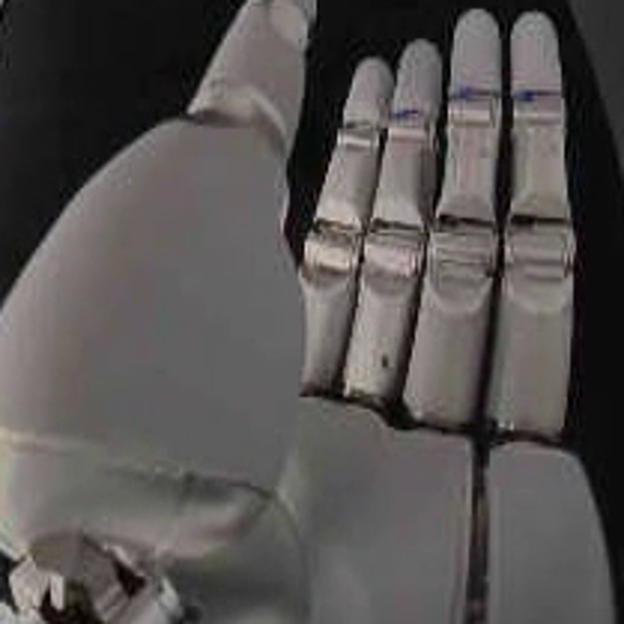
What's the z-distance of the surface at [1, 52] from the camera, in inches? Roughly 42.2in from the viewpoint.
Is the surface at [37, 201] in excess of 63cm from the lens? yes
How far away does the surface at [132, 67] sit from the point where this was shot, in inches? Close to 30.1in.
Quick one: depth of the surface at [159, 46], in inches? I'd say 28.9in.
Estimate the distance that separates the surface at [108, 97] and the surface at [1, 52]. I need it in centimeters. About 81.8cm.
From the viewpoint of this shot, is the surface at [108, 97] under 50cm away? no
